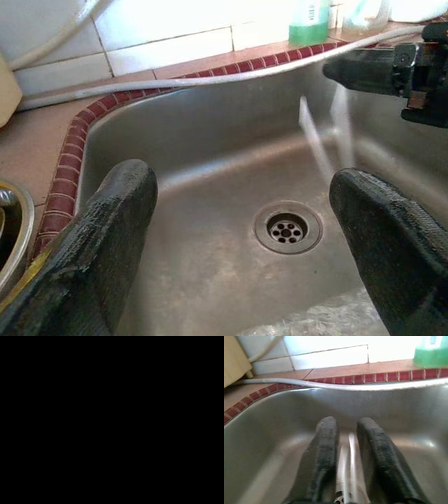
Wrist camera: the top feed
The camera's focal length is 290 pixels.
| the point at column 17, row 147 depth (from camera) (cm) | 27.0 |
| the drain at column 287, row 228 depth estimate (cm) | 37.1 |
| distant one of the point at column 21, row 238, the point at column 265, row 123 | point at column 265, row 123 |
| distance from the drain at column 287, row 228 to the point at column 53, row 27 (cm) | 39.9 |
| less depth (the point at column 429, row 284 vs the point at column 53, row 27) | point at column 429, row 284 |
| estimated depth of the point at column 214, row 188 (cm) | 42.1 |
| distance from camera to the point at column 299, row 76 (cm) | 40.0 |
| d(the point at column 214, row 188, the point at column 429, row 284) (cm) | 36.7 |
